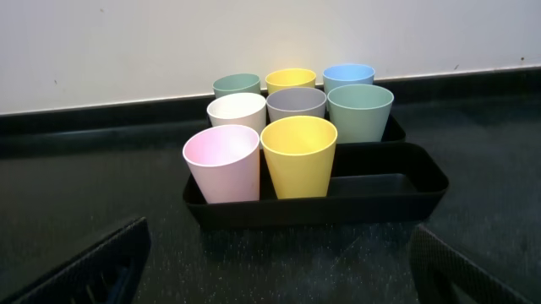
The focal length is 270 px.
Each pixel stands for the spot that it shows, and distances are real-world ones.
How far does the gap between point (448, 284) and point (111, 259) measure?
9.2 cm

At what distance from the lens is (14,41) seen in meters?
0.46

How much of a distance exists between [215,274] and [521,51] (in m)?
0.56

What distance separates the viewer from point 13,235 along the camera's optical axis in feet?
1.06

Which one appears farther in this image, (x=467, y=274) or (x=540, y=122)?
(x=540, y=122)

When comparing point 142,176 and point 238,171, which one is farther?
point 142,176

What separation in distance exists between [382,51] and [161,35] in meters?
0.36

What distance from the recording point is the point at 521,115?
0.41 meters

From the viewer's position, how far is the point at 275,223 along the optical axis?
284 millimetres

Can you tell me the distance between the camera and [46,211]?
35.4 cm

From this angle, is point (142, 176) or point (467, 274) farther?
point (142, 176)

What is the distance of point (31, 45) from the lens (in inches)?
18.23

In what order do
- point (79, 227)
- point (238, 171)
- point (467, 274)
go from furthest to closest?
point (79, 227)
point (238, 171)
point (467, 274)

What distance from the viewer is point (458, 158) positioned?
0.35m

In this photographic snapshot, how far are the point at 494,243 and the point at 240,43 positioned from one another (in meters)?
0.41

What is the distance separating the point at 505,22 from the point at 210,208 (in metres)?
0.51

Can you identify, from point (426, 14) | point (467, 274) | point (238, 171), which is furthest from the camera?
point (426, 14)

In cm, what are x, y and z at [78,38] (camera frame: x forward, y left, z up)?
(45.4, 31.2, 19.2)

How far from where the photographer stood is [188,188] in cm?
29.0

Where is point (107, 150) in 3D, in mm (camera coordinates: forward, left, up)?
(471, 271, 4)

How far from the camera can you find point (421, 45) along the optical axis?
0.43 meters

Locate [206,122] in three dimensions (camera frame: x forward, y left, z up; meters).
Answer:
(0.504, 0.106, 0.055)

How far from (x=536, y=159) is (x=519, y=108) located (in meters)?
0.15
